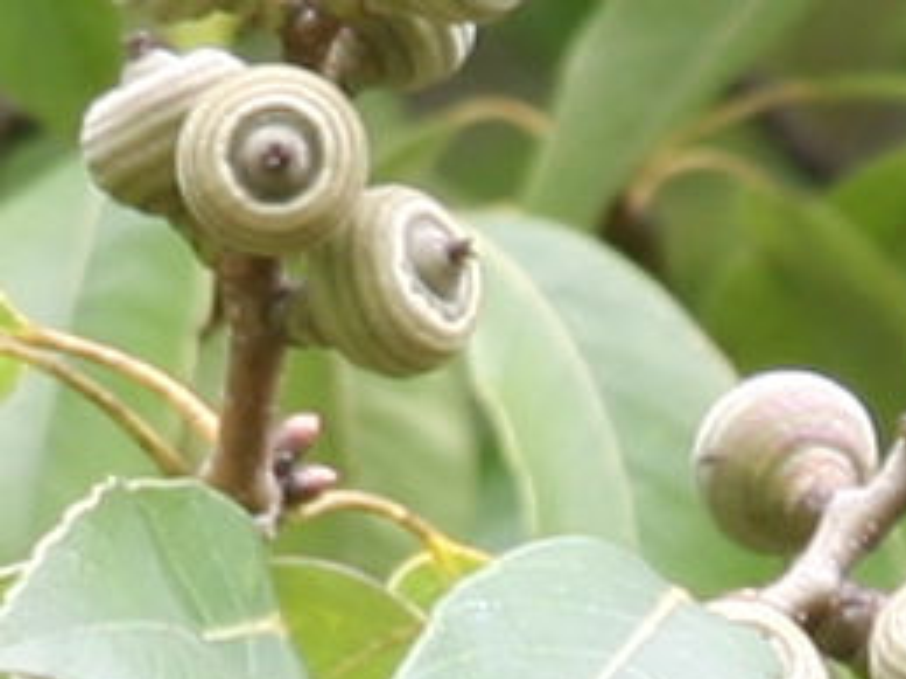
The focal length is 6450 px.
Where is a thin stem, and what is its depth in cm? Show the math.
Location: (250, 383)
Endpoints: (246, 509), (253, 257)
Size in pixels = √((253 - 246)² + (509 - 257)²) = 252 px
True size ≈ 1.5 cm
Distance from the camera = focal length × true size / size in pixels = 6450 × 1.5 / 252 = 38.4 cm
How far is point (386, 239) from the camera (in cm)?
36.8
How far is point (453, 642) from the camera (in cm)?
35.4
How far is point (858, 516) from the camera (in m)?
0.38
